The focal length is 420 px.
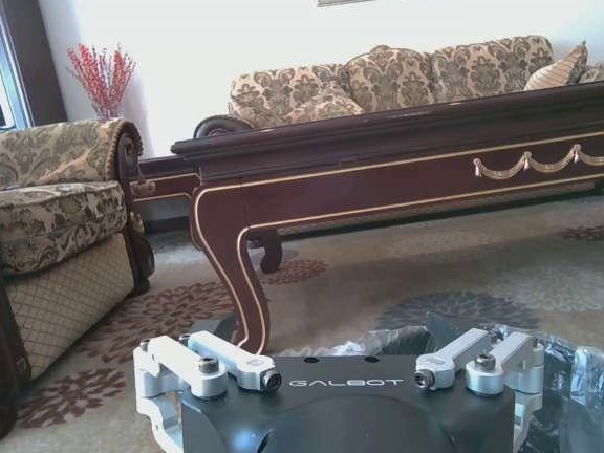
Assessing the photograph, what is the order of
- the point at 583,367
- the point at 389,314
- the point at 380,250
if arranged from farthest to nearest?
the point at 380,250 > the point at 389,314 > the point at 583,367

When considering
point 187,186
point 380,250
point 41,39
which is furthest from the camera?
point 41,39

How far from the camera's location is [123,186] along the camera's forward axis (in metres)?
1.451

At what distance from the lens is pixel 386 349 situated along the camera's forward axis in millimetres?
416

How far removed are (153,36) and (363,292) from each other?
241.1 centimetres

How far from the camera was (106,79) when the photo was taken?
2.701 meters

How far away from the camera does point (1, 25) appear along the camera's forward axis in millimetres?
2359

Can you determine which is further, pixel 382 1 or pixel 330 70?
pixel 382 1

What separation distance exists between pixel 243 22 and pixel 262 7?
158 mm

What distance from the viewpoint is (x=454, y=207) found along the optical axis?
81.65 inches

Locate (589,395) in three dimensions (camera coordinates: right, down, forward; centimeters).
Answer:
(23.1, 13.6, 32.4)

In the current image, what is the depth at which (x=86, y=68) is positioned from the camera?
101.17 inches

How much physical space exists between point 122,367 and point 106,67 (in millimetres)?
2328

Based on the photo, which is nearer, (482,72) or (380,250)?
(380,250)

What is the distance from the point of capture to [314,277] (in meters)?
1.492

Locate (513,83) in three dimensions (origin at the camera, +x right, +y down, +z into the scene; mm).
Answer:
(1305, -885, 2507)

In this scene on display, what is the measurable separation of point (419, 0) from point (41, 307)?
284.5 cm

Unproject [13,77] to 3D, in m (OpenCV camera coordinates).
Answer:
(-1.673, -0.867, 2.413)

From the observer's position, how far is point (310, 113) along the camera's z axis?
2.362 meters

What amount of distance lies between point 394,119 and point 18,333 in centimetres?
91.2

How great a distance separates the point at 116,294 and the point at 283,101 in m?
1.605

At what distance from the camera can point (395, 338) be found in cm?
42.8
